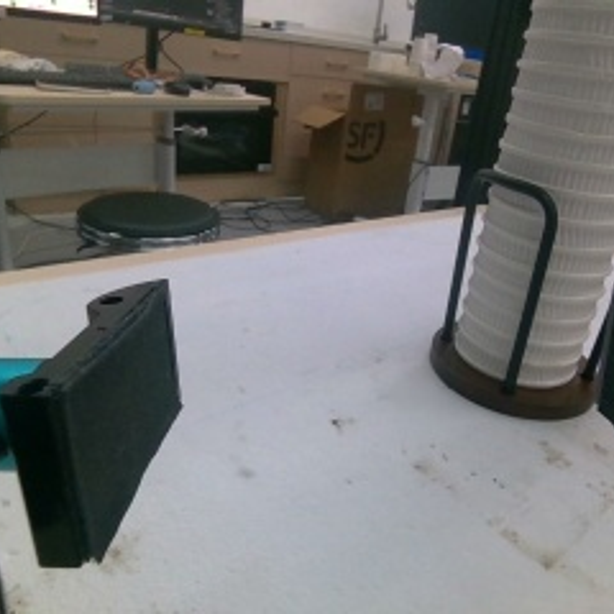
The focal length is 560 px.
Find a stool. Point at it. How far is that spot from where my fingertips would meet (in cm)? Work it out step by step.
Where the fingertips would meet: at (389, 337), depth ≈ 11.2 cm
Stool: at (129, 221), depth ≈ 118.3 cm
Forward = object depth − fingertip depth = 118.3 − 11.2 = 107.1 cm
Right of the fingertips ≈ -45.3 cm
Down from the fingertips ≈ -18.4 cm
Straight-line distance = √(forward² + right² + down²) = √(107.1² + (-45.3)² + (-18.4)²) = 117.7 cm
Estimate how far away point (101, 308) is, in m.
0.09
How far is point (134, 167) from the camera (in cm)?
194.6
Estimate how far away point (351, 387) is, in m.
0.33
